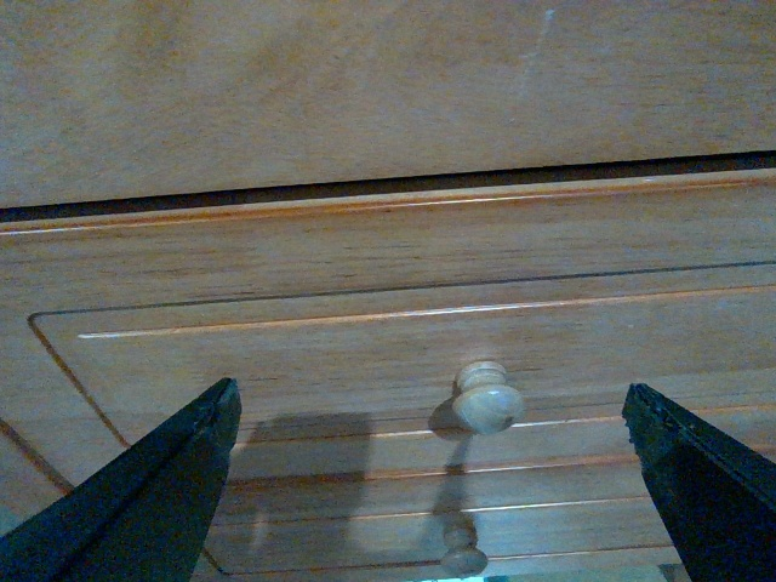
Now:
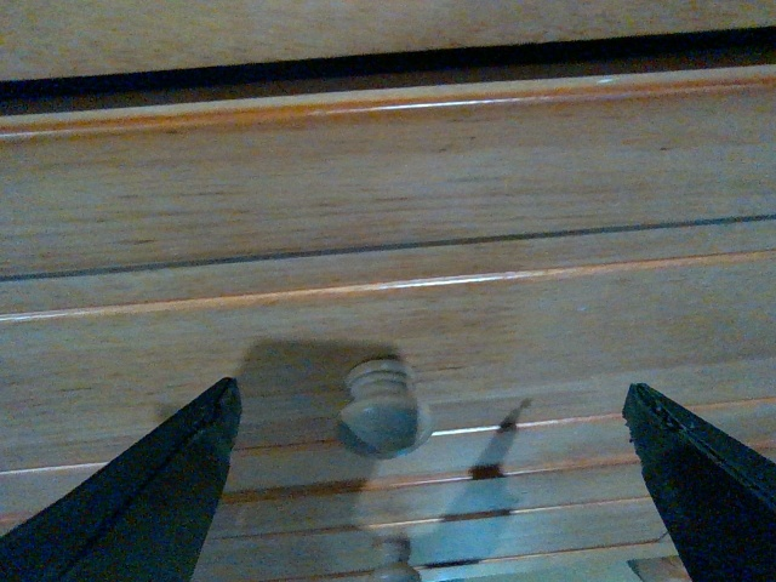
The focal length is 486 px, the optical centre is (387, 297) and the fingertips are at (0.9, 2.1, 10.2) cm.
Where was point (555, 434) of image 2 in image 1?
[606, 430]
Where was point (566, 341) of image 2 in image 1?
[618, 350]
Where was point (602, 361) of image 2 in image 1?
[644, 367]
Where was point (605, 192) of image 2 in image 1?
[649, 246]
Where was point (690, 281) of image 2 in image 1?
[708, 307]
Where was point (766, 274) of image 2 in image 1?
[763, 302]
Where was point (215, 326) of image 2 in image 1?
[376, 334]
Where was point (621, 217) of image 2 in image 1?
[659, 262]
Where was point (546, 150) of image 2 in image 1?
[611, 221]
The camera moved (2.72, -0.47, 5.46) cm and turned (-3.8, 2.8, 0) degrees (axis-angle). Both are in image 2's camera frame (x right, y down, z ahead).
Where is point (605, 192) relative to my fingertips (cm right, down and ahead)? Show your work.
In image 1: (649, 246)
Lens distortion: small
With the camera's turn undone = (649, 246) rotated by (3.8, -2.8, 0) degrees = (621, 215)
Shift in y = 215 − 192 = 23 px
Pixels from centre = 215 − 297 = -82 px
Depth = (focal length × move down − pixels from centre × move ahead) ÷ shift = (486 × (-0.47) − (-82) × 5.46) ÷ 23 = (-228.42 − (-447.72)) ÷ 23 = 219.3 ÷ 23 = 9.5 cm
Right of the camera = (x − centre x) × depth ÷ focal length = (605 − 387) × 9.5 ÷ 486 = 4.3 cm
Down from the camera = (y − centre y) × depth ÷ focal length = (192 − 297) × 9.5 ÷ 486 = -2.1 cm
Offset = (right, down, depth) − fingertips = (4.3, -2.1, 9.5) − (0.9, 2.1, 10.2) = (3.4, -4.2, -0.7) cm
Is that point where the fingertips would close? no
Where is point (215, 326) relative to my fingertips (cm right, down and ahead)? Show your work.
In image 1: (376, 334)
Lens distortion: small
With the camera's turn undone = (376, 334) rotated by (3.8, -2.8, 0) degrees = (352, 302)
Shift in x = 352 − 215 = 137 px
Pixels from centre = 352 − 387 = -35 px
Depth = (focal length × move right − pixels from centre × move ahead) ÷ shift = (486 × 2.72 − (-35) × 5.46) ÷ 137 = (1321.92 − (-191.1)) ÷ 137 = 1513.02 ÷ 137 = 11.0 cm
Right of the camera = (x − centre x) × depth ÷ focal length = (215 − 387) × 11.0 ÷ 486 = -3.9 cm
Down from the camera = (y − centre y) × depth ÷ focal length = (326 − 297) × 11.0 ÷ 486 = 0.7 cm
Offset = (right, down, depth) − fingertips = (-3.9, 0.7, 11.0) − (0.9, 2.1, 10.2) = (-4.8, -1.4, 0.8) cm
Is that point where the fingertips would close? maybe
